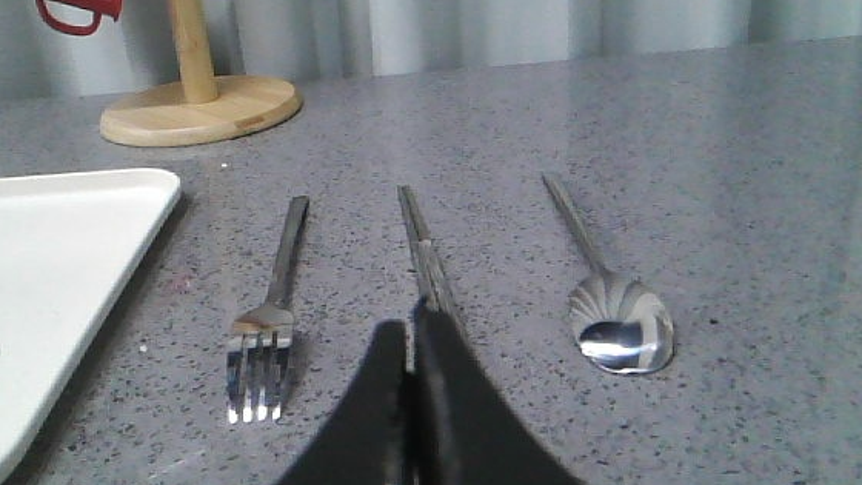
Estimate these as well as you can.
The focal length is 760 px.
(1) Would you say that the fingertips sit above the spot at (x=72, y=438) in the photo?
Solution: yes
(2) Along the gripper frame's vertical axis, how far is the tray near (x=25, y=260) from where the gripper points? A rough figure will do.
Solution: down: 4 inches
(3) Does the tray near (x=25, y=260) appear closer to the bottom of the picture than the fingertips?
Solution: no
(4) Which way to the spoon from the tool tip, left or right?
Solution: right
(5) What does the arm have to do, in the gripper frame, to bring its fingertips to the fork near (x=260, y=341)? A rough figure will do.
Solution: left: 2 inches, down: 4 inches, forward: 6 inches
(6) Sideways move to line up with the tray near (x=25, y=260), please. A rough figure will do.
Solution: left: 8 inches
